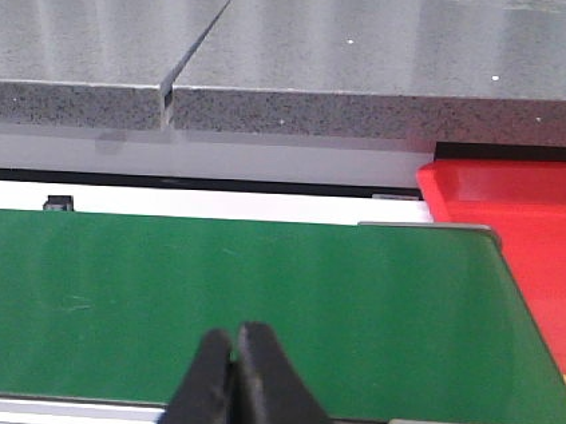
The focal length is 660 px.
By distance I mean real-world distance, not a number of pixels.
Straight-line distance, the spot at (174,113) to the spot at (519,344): 0.330 m.
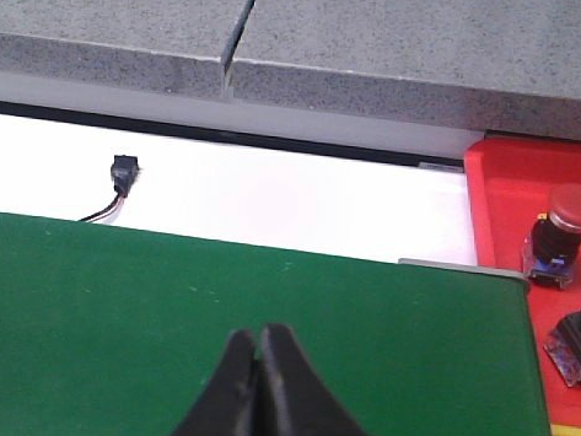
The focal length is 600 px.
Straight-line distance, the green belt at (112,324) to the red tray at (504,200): 0.347 m.
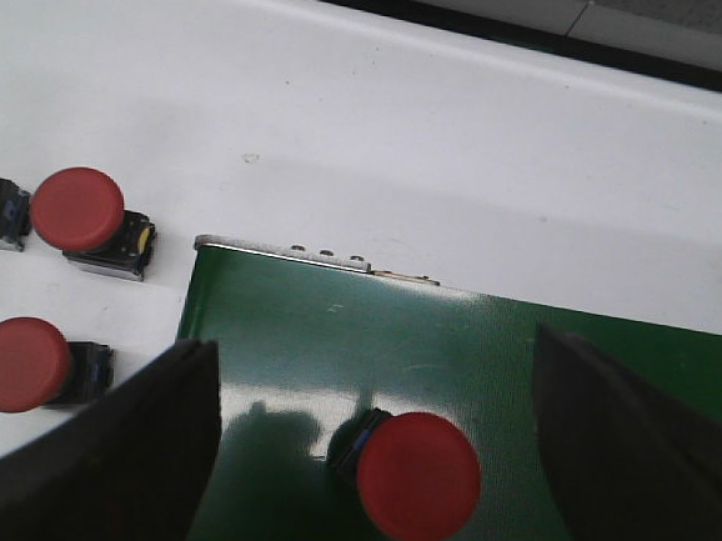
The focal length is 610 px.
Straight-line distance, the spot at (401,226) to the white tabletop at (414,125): 0.067 m.
